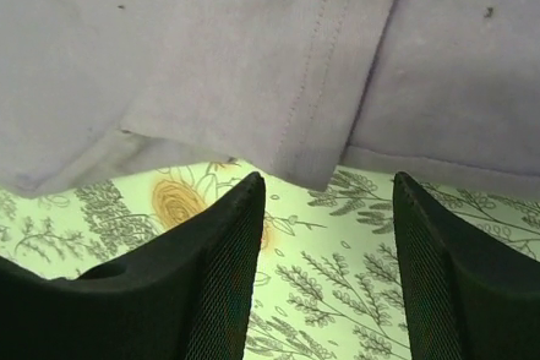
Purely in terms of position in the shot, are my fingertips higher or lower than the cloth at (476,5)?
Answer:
Lower
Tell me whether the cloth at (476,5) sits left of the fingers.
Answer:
No
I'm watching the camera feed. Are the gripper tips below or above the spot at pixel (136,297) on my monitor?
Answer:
Above
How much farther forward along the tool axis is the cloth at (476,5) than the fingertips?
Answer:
~3.1cm
